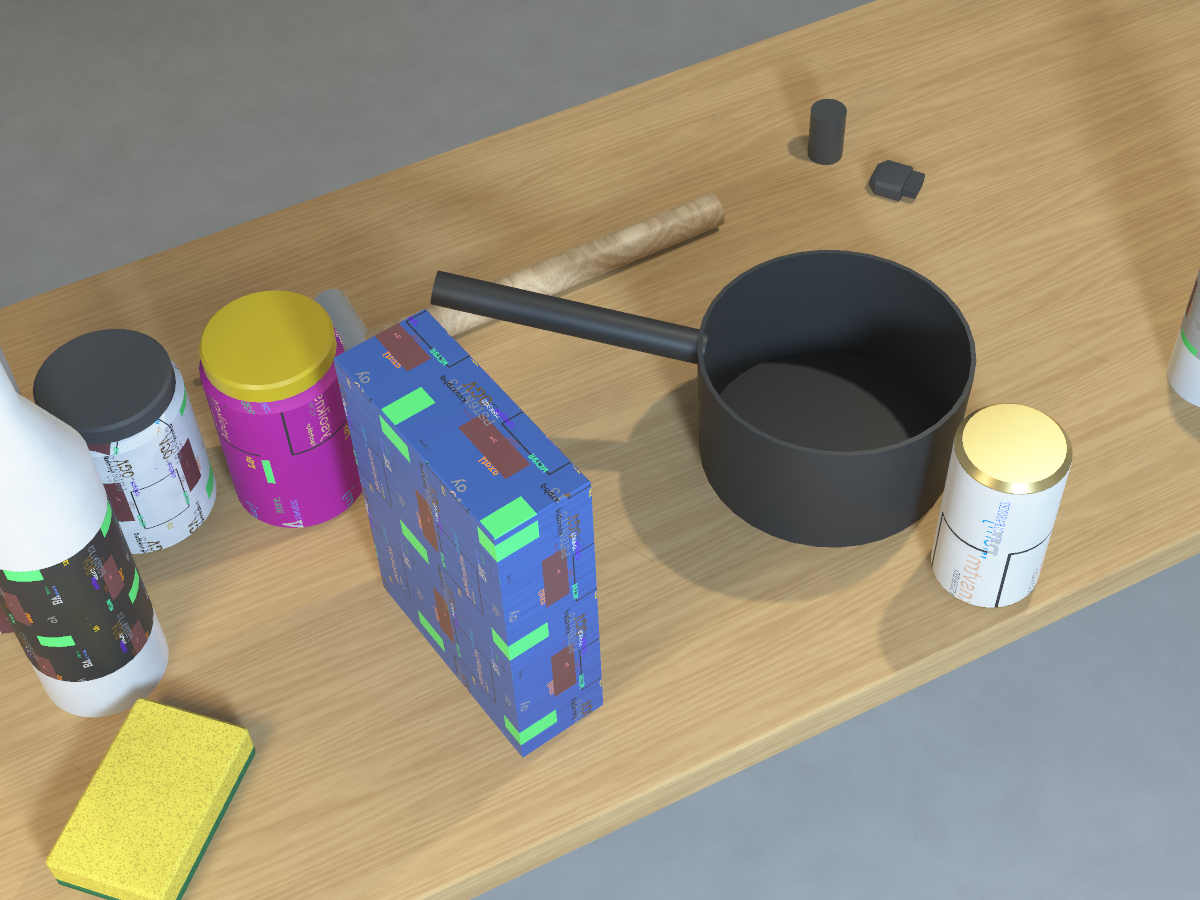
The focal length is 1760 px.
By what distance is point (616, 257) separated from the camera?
4.066ft

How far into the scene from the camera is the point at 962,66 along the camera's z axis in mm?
1387

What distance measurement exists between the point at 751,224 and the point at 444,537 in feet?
1.520

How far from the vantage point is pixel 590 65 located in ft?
8.318

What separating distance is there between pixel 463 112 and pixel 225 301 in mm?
1286

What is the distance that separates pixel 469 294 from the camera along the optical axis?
3.546ft

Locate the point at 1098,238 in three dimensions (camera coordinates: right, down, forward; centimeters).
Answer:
(35.8, -15.2, 126.3)

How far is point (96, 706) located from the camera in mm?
1028

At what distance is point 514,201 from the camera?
1.305 meters

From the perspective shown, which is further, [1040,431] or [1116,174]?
[1116,174]

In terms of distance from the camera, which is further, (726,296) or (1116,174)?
(1116,174)

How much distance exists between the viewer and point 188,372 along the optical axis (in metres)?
1.207

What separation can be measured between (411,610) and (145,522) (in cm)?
17.6

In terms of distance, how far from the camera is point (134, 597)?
99.5 cm

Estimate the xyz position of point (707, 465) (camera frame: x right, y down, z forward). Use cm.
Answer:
(6.9, 1.0, 112.4)

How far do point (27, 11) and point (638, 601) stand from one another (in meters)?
1.962

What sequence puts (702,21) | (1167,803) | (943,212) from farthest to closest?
1. (702,21)
2. (1167,803)
3. (943,212)
